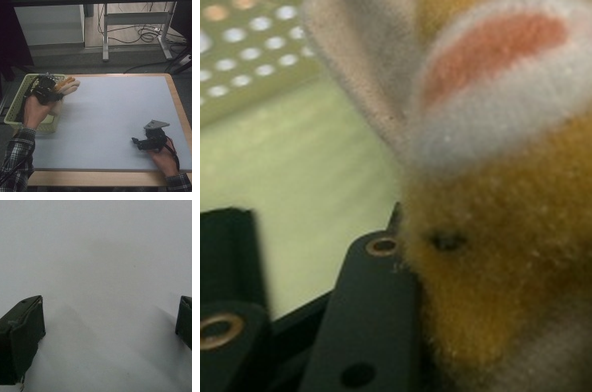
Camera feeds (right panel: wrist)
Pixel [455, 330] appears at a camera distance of 6.7 cm.
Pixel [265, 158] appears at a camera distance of 28.2 cm.
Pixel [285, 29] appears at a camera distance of 25.1 cm.
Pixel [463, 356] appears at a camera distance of 6.7 cm.
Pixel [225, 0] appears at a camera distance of 22.8 cm.
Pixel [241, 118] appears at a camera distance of 29.4 cm.
